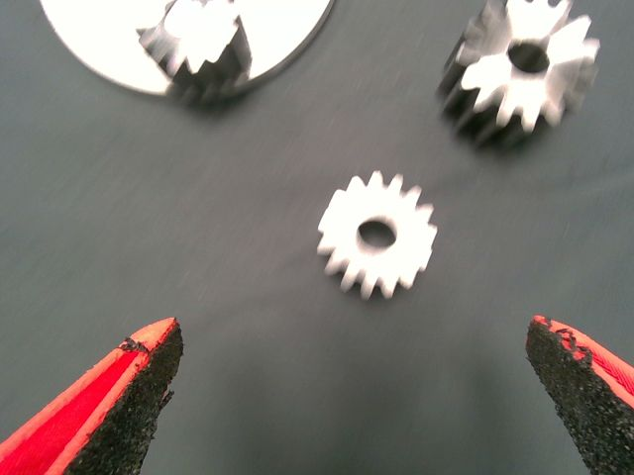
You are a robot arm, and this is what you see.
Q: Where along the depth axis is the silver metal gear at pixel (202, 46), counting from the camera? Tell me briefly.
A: Along the camera's viewing axis, the silver metal gear at pixel (202, 46) is 0.134 metres out.
